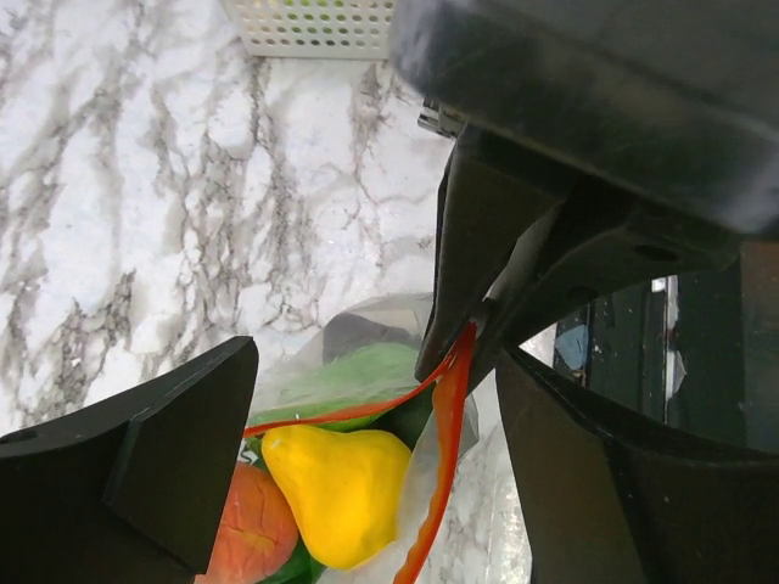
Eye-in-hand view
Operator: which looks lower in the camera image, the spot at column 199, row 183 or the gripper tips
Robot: The gripper tips.
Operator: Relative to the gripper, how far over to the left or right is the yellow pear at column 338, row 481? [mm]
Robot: Left 20 millimeters.
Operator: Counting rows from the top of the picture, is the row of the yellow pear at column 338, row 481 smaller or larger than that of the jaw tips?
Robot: Larger.
